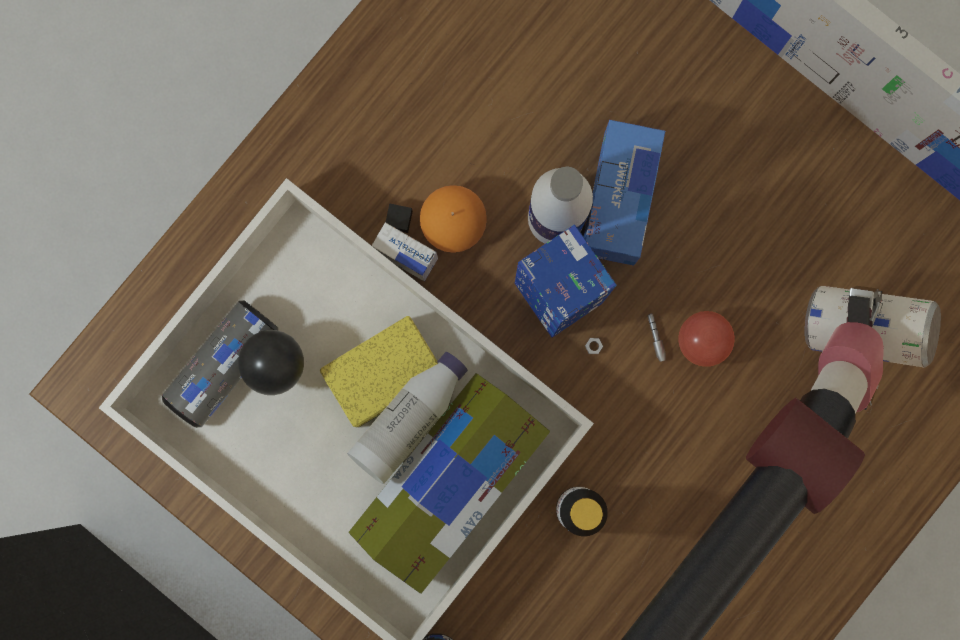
Q: Based on this photo, what's the distance between the bottle at 559,203 and the sponge at 377,370?
A. 1.1 m
B. 0.6 m
C. 0.3 m
A: C. 0.3 m
Q: So how far away from us is the sponge at 377,370 in this picture?
A. 4.0 m
B. 1.7 m
C. 2.6 m
D. 1.1 m
A: B. 1.7 m
Q: Report the depth value at pixel 799,428.
A. 1.4 m
B. 0.7 m
A: A. 1.4 m
Q: Let me know the depth of the bottle at 559,203.
A. 10.1 m
B. 2.9 m
C. 1.6 m
D. 5.4 m
A: C. 1.6 m
Q: How much extra depth does pixel 2,273 have over the box at 563,280?
A. 1.1 m
B. 1.5 m
A: A. 1.1 m
Q: What's the distance to pixel 404,375 from the camera position?
A. 1.7 m
B. 1.1 m
C. 0.7 m
A: A. 1.7 m
Q: distance from camera to pixel 788,495?
A. 2.4 m
B. 1.4 m
C. 0.9 m
D. 0.5 m
A: B. 1.4 m
Q: Give the 3D distance separating the box at 563,280 and pixel 122,481.
A. 1.3 m
B. 0.7 m
A: A. 1.3 m
